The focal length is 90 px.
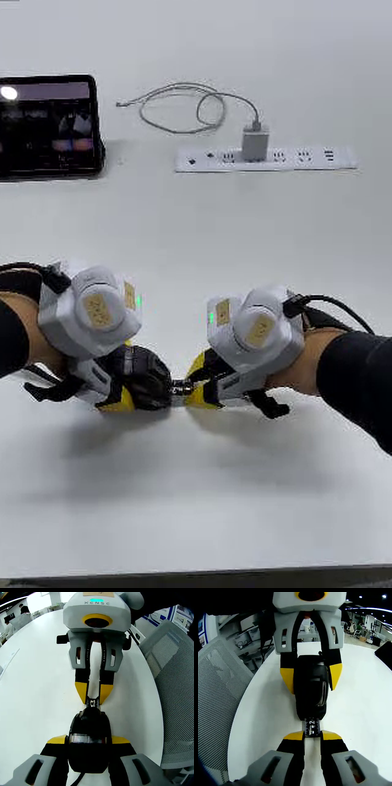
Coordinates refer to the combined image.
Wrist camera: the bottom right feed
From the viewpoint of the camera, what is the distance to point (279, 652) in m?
0.110

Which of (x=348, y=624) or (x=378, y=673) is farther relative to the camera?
(x=348, y=624)

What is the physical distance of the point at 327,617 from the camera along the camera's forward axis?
0.076m

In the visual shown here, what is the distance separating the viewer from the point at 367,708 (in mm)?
123

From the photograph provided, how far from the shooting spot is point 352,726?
110mm

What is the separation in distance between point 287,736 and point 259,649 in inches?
62.97

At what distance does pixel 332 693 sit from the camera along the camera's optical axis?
0.546 ft

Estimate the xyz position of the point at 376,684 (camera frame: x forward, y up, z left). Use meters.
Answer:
(0.158, 0.015, -0.221)

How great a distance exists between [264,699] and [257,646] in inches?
39.34

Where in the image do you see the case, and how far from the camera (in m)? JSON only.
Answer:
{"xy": [311, 684], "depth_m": 0.095}

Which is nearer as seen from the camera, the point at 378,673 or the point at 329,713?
the point at 329,713

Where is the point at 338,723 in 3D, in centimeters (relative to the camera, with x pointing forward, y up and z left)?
(12.2, -5.8, -7.0)

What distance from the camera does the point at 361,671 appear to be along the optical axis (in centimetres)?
20.3

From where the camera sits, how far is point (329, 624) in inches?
3.16

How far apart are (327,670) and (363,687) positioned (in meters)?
0.127

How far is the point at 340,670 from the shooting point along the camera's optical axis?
11.3 centimetres

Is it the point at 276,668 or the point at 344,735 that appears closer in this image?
the point at 344,735

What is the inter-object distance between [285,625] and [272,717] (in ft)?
0.494
